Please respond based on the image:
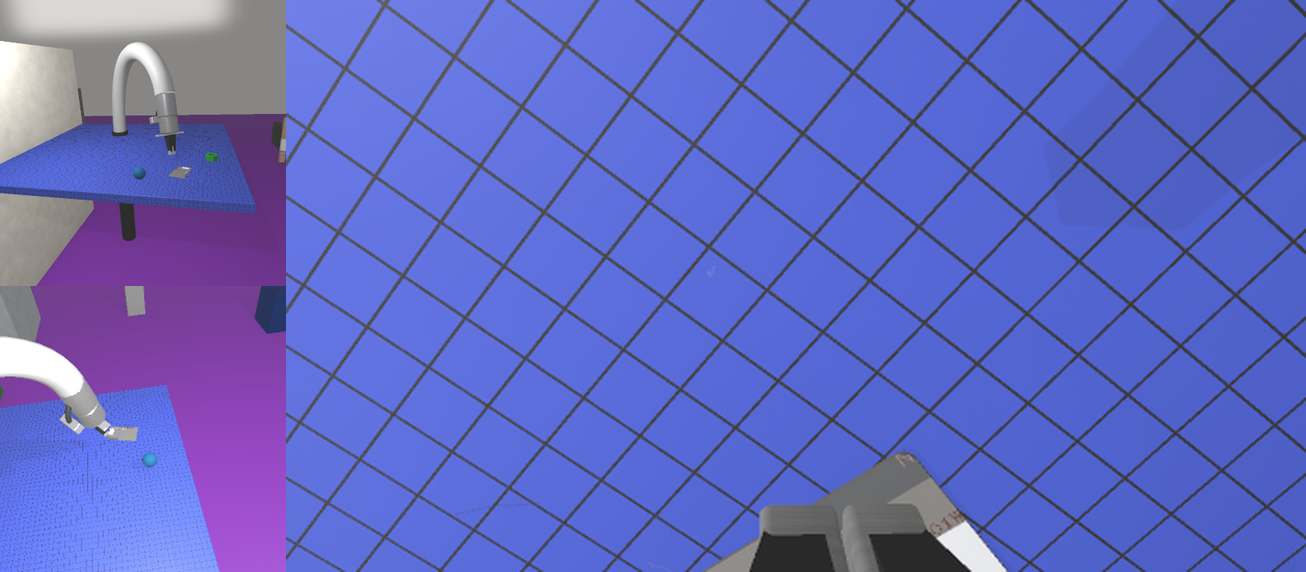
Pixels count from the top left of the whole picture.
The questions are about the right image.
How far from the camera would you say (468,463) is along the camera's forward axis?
0.170 meters

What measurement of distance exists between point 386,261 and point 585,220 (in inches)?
1.42

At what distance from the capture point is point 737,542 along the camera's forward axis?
0.177m

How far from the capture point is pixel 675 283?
0.156m

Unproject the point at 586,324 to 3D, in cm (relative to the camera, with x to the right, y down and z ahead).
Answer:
(-3.7, 0.7, 15.9)

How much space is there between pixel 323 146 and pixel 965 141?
0.105 metres

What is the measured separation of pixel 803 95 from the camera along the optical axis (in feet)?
0.472

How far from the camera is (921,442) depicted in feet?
0.551

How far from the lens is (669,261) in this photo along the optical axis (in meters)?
0.155

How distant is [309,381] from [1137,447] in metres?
0.153

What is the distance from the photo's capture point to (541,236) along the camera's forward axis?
15.3 centimetres

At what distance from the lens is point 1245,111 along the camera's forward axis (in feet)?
0.473

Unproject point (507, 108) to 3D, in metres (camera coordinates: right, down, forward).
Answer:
(-0.047, -0.029, 0.145)

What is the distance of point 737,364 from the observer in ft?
0.532

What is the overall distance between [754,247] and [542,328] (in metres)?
0.041

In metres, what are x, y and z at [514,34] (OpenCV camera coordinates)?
(-0.044, -0.040, 0.140)

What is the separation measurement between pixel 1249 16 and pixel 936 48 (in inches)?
1.90
